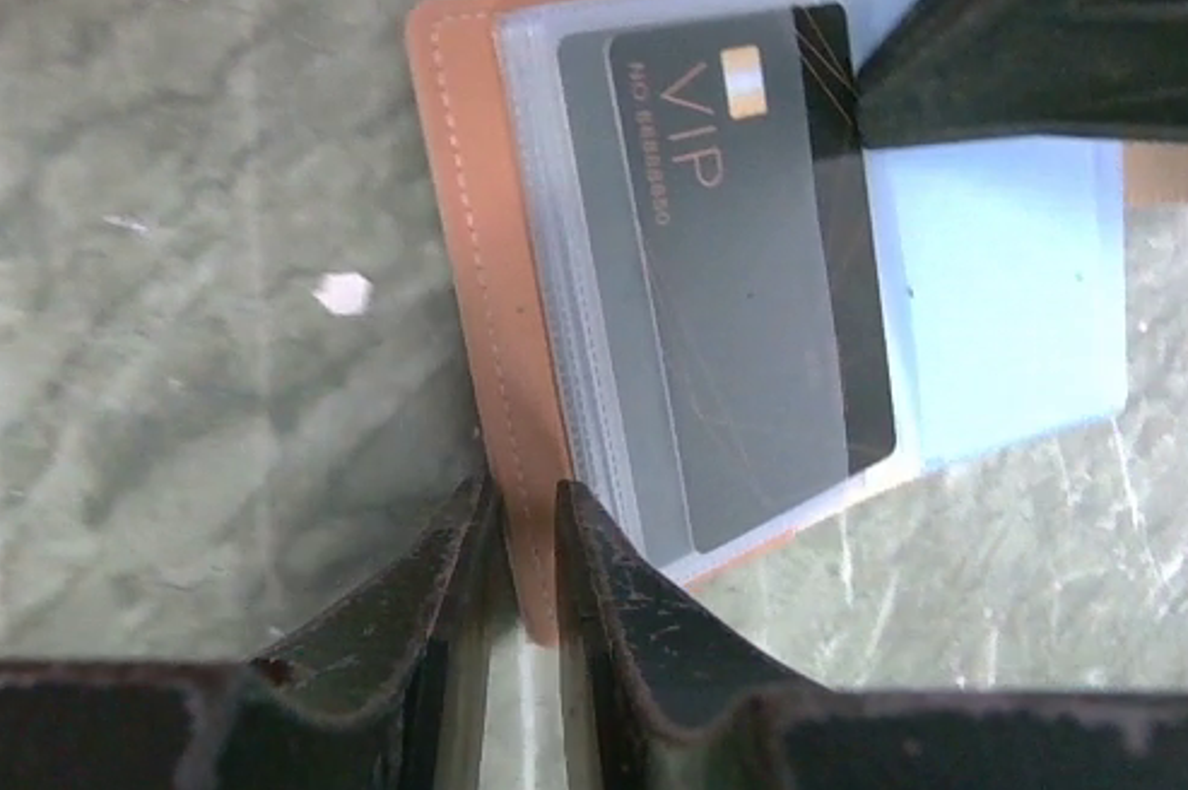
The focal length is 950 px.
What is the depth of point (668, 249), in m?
0.154
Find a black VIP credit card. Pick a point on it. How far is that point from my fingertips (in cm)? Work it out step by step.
Where the fingertips would meet: at (540, 501), depth ≈ 14.9 cm
Black VIP credit card: at (731, 109), depth ≈ 15.8 cm
Ahead = object depth - fingertip depth = 15.8 - 14.9 = 0.9 cm
Right of the fingertips ≈ 3.2 cm
Down from the fingertips ≈ -6.4 cm
Straight-line distance = √(ahead² + right² + down²) = √(0.9² + 3.2² + (-6.4)²) = 7.2 cm
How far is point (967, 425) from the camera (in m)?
0.198
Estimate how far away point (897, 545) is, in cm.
20.5
